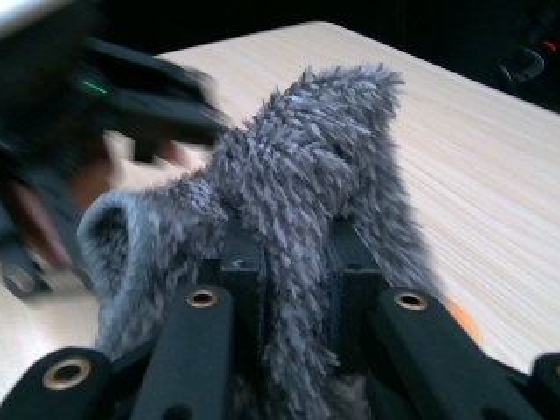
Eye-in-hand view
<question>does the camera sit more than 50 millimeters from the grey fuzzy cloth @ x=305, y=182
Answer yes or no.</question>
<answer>yes</answer>
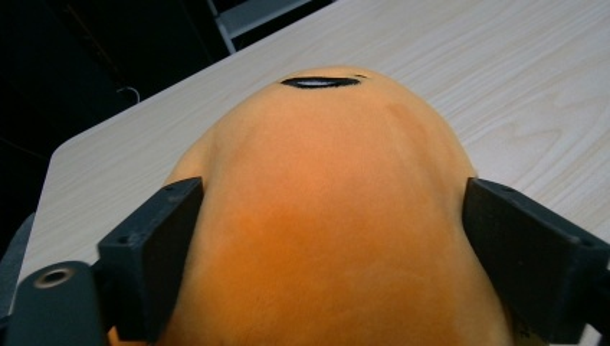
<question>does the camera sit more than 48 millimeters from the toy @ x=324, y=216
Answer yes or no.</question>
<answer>yes</answer>
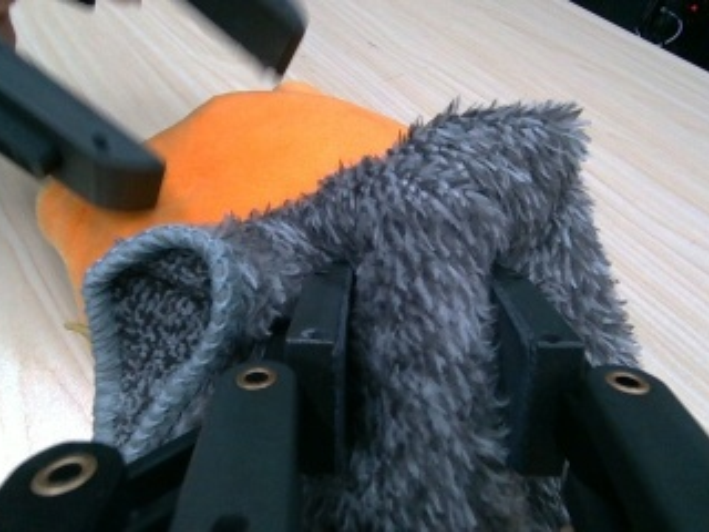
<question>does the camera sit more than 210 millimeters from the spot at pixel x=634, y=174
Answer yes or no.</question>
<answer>yes</answer>
